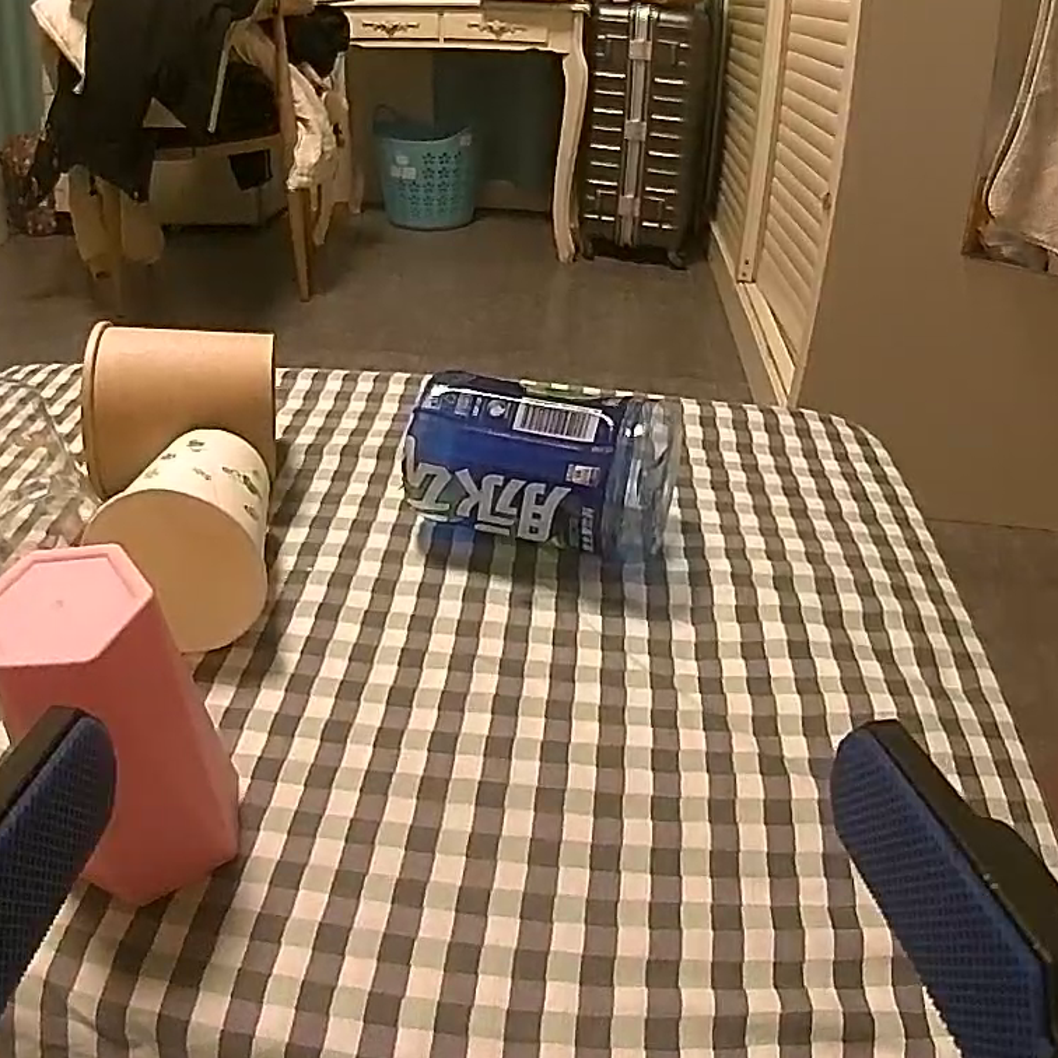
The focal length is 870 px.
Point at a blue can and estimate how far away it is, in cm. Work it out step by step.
Location: (542, 463)
Opposite edges: (401, 445), (673, 488)
Size in pixels = sqrt((673 - 401)^2 + (488 - 445)^2) = 275 px
Physical size: about 11.2 cm
Distance from the camera = focal length * physical size / size in pixels = 870 * 11.2 / 275 = 35.4 cm
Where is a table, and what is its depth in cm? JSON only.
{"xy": [549, 858], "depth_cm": 24.3}
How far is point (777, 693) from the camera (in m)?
0.300
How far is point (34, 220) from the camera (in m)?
2.485
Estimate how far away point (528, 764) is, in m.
0.274
